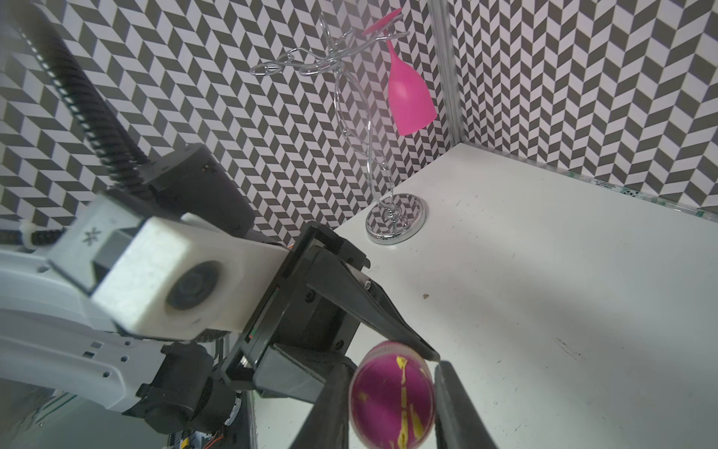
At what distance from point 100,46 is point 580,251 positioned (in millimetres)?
811

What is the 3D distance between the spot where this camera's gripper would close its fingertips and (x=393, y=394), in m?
0.005

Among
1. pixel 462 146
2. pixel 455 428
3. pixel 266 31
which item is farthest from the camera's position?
pixel 462 146

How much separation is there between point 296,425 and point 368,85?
63.4 centimetres

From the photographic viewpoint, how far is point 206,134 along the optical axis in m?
0.492

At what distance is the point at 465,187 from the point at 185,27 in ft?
2.000

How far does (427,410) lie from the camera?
91 millimetres

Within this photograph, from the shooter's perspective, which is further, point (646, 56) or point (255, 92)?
point (255, 92)

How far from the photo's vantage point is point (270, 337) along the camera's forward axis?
0.135 meters

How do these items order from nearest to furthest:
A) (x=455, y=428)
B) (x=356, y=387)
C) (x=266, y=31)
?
(x=455, y=428), (x=356, y=387), (x=266, y=31)

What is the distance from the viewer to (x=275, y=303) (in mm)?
144

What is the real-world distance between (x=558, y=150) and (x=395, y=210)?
0.355m

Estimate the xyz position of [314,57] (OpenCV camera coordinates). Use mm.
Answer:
(-128, -339, 510)

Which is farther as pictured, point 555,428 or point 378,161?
point 378,161

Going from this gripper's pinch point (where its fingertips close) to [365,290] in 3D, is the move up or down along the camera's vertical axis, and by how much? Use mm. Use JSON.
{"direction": "up", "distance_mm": 22}

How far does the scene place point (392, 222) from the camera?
571mm

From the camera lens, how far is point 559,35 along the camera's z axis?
16.32 inches

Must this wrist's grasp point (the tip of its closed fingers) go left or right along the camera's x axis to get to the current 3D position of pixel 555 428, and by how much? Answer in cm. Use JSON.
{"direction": "right", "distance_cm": 18.8}

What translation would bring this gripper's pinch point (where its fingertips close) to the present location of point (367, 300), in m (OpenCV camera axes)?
(-0.010, -0.018, 0.041)

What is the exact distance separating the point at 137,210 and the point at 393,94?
0.465 meters

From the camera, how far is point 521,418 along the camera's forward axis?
0.287m

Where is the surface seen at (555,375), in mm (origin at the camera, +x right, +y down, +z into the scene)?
(216, 159, 305)

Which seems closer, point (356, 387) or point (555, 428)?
point (356, 387)

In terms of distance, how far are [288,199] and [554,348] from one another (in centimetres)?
58.1

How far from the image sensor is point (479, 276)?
429mm

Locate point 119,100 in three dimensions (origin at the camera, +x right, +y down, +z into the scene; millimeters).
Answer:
(-435, -211, 421)

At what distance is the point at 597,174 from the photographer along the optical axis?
47.3 centimetres
